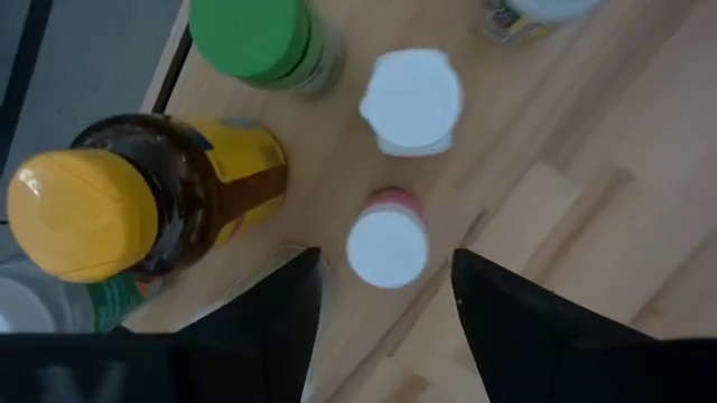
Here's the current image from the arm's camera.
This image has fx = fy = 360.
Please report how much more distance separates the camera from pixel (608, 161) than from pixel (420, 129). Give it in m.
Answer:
I'd say 0.112 m.
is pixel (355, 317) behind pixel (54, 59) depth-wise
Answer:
no
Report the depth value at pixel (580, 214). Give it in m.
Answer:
0.268 m from the camera.
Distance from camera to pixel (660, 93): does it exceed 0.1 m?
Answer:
yes
